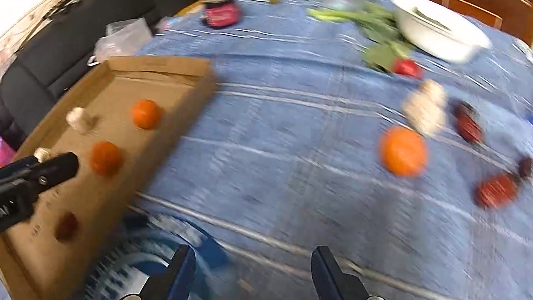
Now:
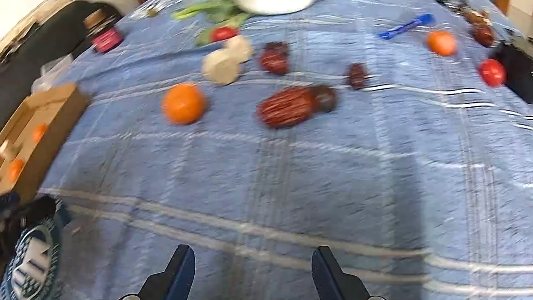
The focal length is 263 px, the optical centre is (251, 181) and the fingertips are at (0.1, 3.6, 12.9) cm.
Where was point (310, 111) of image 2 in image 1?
[506, 197]
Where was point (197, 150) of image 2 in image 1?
[419, 214]
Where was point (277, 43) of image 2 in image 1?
[467, 105]
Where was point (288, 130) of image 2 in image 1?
[488, 211]
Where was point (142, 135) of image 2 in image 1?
[339, 170]
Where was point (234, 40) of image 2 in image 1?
[431, 84]
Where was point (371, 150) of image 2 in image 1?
out of view
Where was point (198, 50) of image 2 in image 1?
[371, 73]
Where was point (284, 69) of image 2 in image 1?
[477, 139]
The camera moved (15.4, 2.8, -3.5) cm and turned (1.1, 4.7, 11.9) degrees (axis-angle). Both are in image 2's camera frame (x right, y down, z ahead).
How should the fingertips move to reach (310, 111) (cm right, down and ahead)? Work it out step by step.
Same point in image 1: (506, 197)
Lens distortion: too large to triangulate
Depth: about 18.6 cm
Right of the camera: about 4.3 cm
Down from the camera: about -5.2 cm
Offset = (right, down, depth) - fingertips = (4.3, -5.2, 18.6) - (0.1, 3.6, 12.9) = (4.2, -8.8, 5.7) cm
Is that point where the fingertips would close? no
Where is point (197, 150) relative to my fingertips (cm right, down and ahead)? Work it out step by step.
Same point in image 1: (419, 214)
Lens distortion: too large to triangulate
Depth: about 20.7 cm
Right of the camera: about -4.4 cm
Down from the camera: about -2.6 cm
Offset = (right, down, depth) - fingertips = (-4.4, -2.6, 20.7) - (0.1, 3.6, 12.9) = (-4.5, -6.2, 7.8) cm
Is that point where the fingertips would close? no
